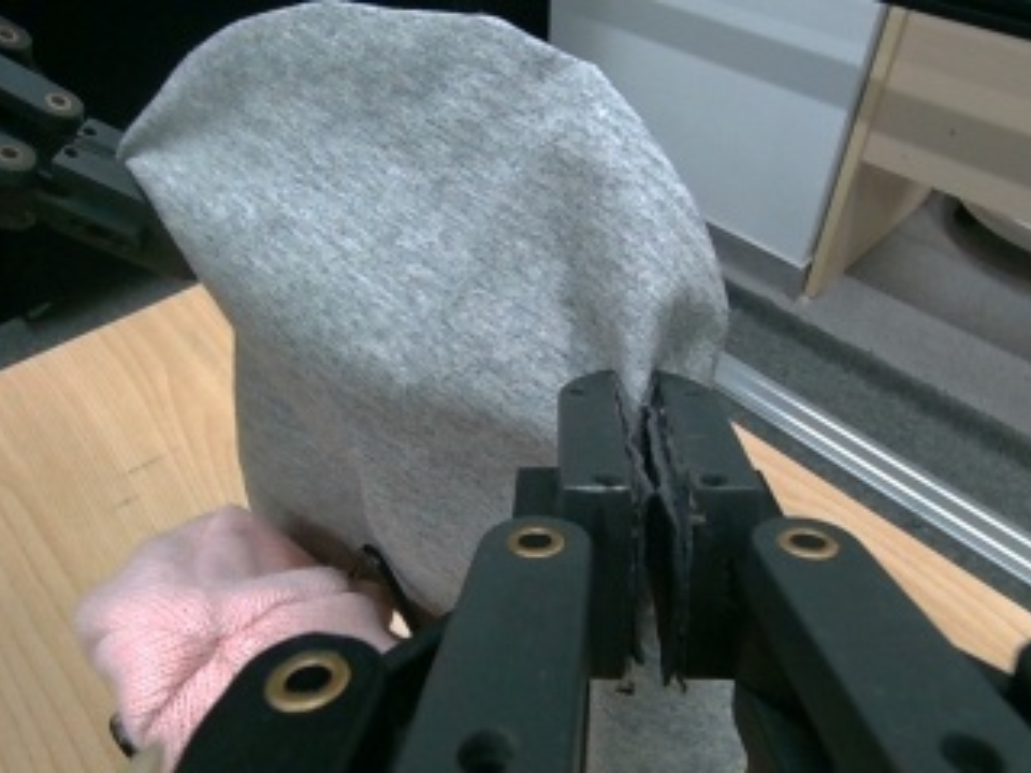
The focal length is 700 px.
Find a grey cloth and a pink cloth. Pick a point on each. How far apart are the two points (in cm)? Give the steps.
Grey cloth: pixel (404, 172), depth ≈ 14.8 cm
Pink cloth: pixel (220, 591), depth ≈ 15.6 cm
Gap in the image plane ≈ 10.1 cm
Depth gap = 15.6 − 14.8 = 0.8 cm
Total distance = √(gap in the image plane² + depth gap²) = √(10.1² + 0.8²) = 10.1 cm
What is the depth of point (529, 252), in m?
0.13
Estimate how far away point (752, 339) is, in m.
1.40
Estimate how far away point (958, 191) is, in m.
1.19
